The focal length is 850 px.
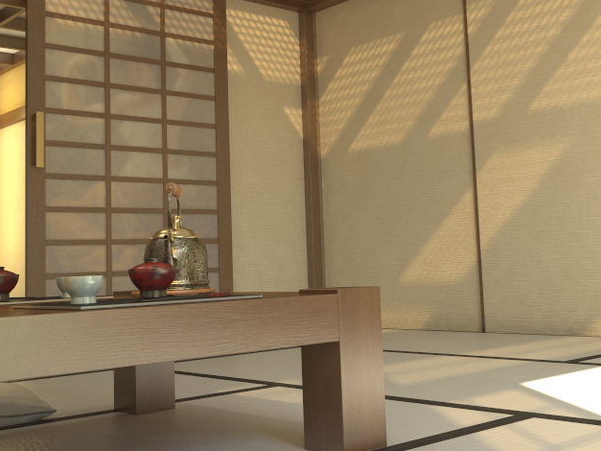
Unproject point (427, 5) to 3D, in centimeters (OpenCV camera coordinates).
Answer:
(79, -138, 523)

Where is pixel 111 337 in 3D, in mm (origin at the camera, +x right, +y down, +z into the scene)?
(-324, 191, 1490)

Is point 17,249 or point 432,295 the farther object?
point 17,249

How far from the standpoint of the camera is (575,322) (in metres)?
4.43

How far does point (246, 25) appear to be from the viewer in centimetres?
572

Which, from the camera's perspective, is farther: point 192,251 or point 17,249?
point 17,249

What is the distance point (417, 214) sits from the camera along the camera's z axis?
5297mm

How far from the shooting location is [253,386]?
9.78 feet

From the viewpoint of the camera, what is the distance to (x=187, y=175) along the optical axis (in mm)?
5234

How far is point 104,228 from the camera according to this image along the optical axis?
4860 mm

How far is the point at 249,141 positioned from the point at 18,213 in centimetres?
521

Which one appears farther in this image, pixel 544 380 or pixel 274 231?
pixel 274 231

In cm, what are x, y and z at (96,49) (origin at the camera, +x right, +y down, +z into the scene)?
(-117, -101, 488)

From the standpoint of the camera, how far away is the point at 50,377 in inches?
138

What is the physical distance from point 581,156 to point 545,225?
0.42 meters

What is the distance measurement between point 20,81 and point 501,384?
8.55m

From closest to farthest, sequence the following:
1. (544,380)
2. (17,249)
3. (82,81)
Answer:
(544,380)
(82,81)
(17,249)

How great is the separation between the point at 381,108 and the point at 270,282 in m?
1.37

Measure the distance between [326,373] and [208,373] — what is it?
1612 millimetres

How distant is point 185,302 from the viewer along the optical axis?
1643 mm

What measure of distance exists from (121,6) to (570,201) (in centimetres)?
280

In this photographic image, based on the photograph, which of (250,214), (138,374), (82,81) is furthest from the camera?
(250,214)

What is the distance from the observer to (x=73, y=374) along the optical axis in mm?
3575
